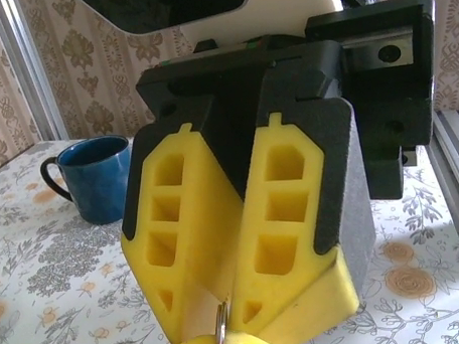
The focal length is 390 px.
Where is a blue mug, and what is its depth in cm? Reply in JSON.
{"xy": [93, 165], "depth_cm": 44.1}
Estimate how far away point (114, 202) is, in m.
0.48
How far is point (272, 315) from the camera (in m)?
0.09
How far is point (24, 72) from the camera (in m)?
0.76
